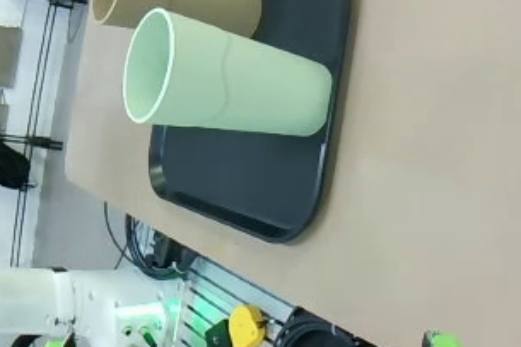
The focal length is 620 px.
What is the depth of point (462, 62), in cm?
40.5
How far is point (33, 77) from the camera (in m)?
4.106
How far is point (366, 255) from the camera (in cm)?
46.5
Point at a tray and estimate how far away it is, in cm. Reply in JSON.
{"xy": [257, 182], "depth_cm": 60.0}
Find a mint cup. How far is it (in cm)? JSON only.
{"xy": [195, 74], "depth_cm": 43.0}
